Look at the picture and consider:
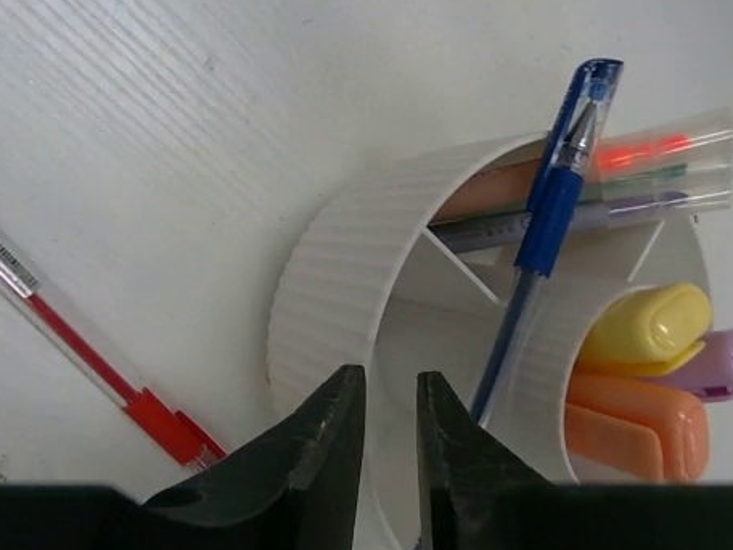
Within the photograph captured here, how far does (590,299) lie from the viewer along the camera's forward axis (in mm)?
159

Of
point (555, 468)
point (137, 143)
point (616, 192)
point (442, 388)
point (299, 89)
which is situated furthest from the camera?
point (299, 89)

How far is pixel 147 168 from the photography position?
212 mm

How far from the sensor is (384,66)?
9.90 inches

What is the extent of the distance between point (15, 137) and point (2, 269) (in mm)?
39

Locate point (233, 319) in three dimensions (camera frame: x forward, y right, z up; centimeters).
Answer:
(23.0, -4.7, -1.6)

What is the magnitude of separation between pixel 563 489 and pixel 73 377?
20.3cm

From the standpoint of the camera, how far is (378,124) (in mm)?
252

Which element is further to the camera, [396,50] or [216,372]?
[396,50]

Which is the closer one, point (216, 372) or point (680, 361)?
point (680, 361)

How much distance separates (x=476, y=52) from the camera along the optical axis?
272 millimetres

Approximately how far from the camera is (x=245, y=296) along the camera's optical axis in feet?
0.76

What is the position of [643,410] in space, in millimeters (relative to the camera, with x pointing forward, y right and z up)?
(142, 65, -32)

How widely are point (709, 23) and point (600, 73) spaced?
0.780 ft

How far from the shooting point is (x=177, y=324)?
0.22 metres

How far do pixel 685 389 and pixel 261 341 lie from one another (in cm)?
14.6

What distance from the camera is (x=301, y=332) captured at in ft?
0.61

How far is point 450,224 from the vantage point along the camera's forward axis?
0.640 feet

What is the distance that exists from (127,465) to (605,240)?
0.18 metres

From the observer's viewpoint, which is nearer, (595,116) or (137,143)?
(595,116)

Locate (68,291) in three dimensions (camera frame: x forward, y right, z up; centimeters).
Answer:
(20.4, -9.4, -0.6)

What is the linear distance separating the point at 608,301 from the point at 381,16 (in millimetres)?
153

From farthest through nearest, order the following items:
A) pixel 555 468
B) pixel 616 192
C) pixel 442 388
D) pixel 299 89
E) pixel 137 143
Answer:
pixel 299 89
pixel 137 143
pixel 616 192
pixel 555 468
pixel 442 388
